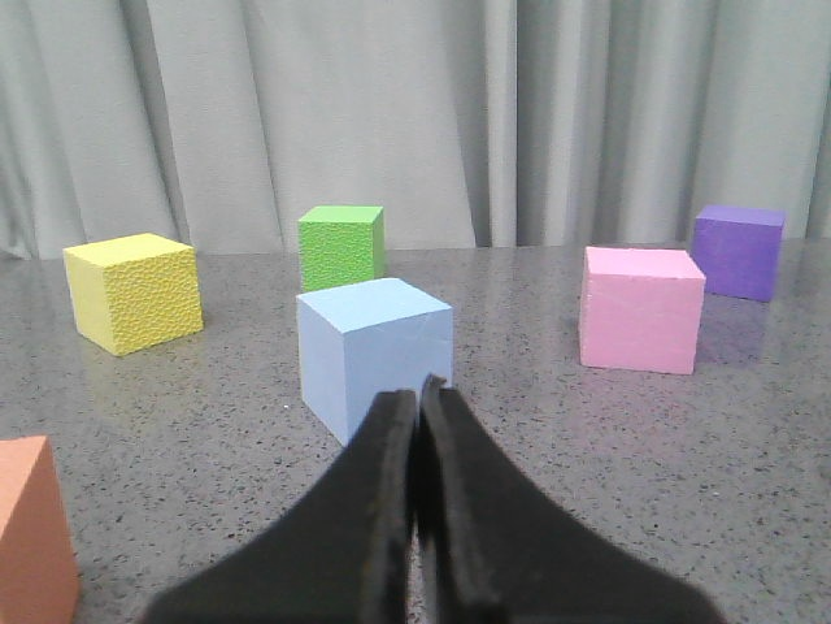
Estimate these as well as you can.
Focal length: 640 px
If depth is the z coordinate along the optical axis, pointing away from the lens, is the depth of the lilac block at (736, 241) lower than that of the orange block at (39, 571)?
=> No
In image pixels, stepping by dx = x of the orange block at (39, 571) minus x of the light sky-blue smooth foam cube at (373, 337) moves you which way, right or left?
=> Left
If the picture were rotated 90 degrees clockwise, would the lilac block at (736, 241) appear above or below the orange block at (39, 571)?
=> Below
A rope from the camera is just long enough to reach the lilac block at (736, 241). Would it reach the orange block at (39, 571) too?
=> Yes
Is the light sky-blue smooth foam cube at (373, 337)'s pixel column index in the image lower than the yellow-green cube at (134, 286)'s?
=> No
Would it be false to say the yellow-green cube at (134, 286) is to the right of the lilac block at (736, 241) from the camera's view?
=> Yes
